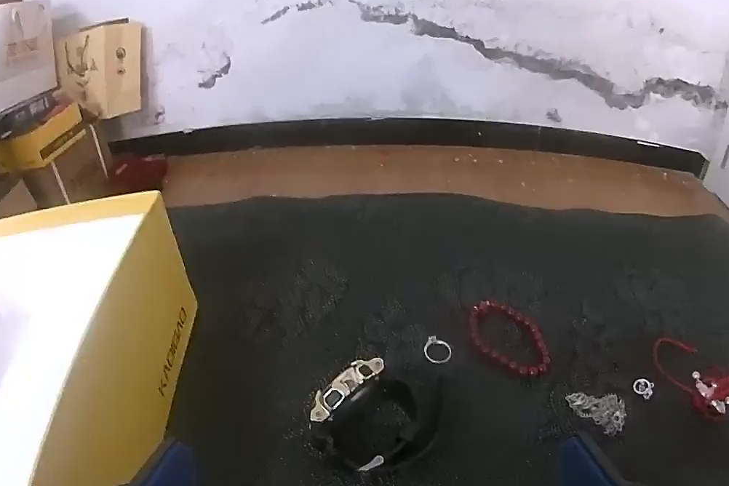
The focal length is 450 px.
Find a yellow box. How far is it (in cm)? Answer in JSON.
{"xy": [14, 386], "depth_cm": 27.6}
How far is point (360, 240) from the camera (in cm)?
39.9
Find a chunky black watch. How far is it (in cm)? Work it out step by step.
Position in the image: (362, 386)
Endpoints: (314, 399), (434, 436)
Apparent span = √((434 - 314)² + (436 - 399)²) = 126 px
Actual span ≈ 7.0 cm
Depth = focal length · actual span / apparent span = 450 · 7.0 / 126 = 25.0 cm
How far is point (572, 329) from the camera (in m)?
0.320
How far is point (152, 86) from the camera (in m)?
1.346
